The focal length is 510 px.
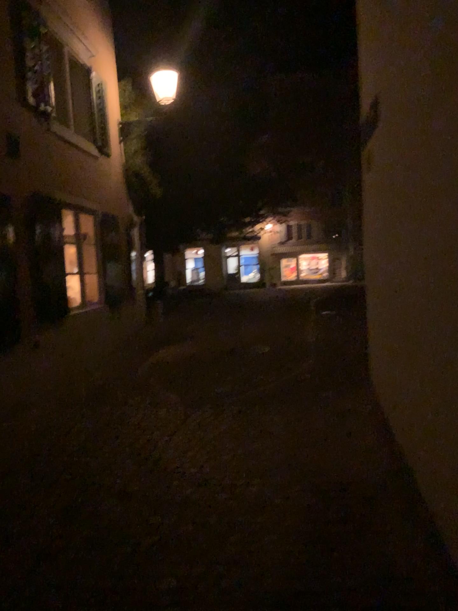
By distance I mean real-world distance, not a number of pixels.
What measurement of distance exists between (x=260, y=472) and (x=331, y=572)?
1.12 metres

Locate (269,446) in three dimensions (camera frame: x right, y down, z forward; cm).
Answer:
(32, 113, 390)

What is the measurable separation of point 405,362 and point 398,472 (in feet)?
2.29

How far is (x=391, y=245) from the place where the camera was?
3.57 meters

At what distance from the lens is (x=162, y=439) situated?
4.25 m

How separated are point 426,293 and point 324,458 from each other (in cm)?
162

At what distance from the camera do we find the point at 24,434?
4438 mm

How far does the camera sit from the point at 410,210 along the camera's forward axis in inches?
113

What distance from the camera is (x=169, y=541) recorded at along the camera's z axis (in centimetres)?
274

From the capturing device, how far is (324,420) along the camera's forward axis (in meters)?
4.37

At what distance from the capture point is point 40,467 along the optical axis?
12.4ft

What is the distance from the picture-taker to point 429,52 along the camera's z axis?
90.8 inches

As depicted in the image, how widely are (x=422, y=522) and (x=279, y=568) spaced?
833 millimetres

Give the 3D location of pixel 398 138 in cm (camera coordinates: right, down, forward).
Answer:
(105, -99, 314)

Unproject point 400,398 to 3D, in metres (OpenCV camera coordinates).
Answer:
(1.15, 0.67, 3.41)

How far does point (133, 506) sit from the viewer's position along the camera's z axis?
10.3ft

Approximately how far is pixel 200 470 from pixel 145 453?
58cm
